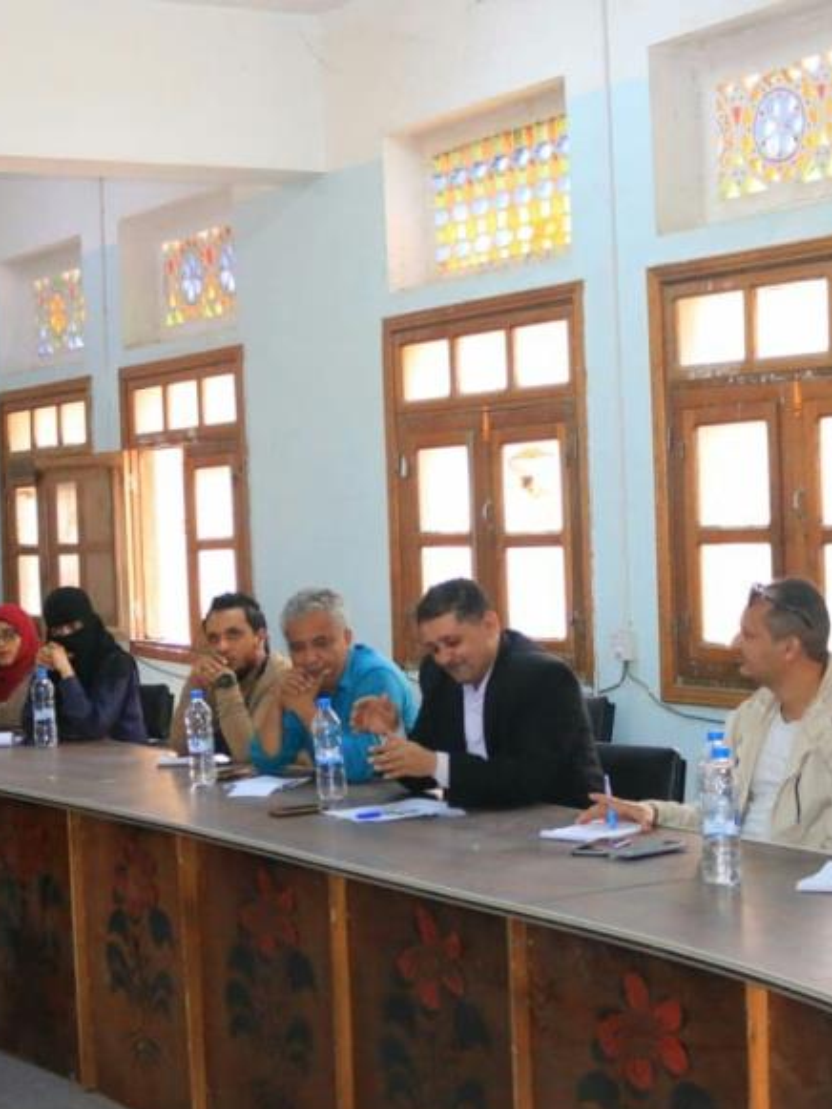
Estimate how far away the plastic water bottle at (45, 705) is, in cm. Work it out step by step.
Edges: (41, 664), (45, 747)
Physical size ≈ 25.9 cm
Size in pixels = √((45 - 41)² + (747 - 664)²) = 83 px
Focal length ≈ 1940 px
Distance = focal length · physical size / size in pixels = 1940 · 25.9 / 83 = 605.4 cm
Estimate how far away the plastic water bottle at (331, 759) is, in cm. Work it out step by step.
Edges: (322, 697), (332, 807)
Physical size ≈ 26.0 cm
Size in pixels = √((332 - 322)² + (807 - 697)²) = 110 px
Distance = focal length · physical size / size in pixels = 1940 · 26.0 / 110 = 458.5 cm
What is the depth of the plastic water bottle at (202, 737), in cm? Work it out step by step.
Edges: (195, 688), (201, 786)
Physical size ≈ 25.9 cm
Size in pixels = √((201 - 195)² + (786 - 688)²) = 98 px
Distance = focal length · physical size / size in pixels = 1940 · 25.9 / 98 = 512.7 cm
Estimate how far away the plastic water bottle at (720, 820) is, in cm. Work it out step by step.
Edges: (717, 734), (720, 887)
Physical size ≈ 26.6 cm
Size in pixels = √((720 - 717)² + (887 - 734)²) = 153 px
Distance = focal length · physical size / size in pixels = 1940 · 26.6 / 153 = 337.3 cm
